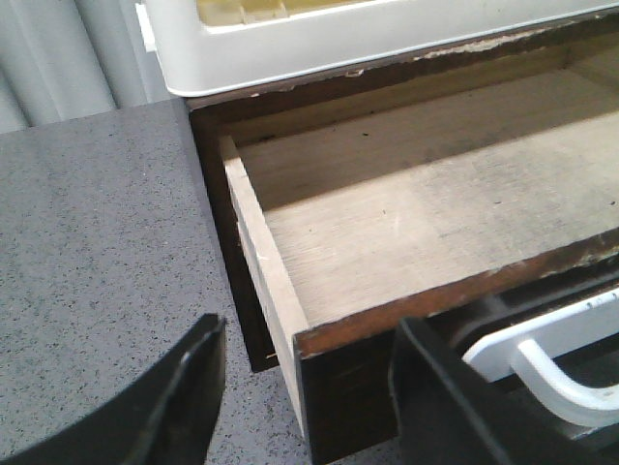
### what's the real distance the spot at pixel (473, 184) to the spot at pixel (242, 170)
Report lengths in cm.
16cm.

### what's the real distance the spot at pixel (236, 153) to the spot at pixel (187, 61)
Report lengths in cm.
5cm.

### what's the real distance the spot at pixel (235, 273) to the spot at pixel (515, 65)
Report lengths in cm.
28cm.

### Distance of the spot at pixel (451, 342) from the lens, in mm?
159mm.

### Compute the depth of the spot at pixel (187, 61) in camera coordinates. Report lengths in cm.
22cm.

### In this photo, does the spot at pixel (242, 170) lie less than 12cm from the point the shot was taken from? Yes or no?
No.

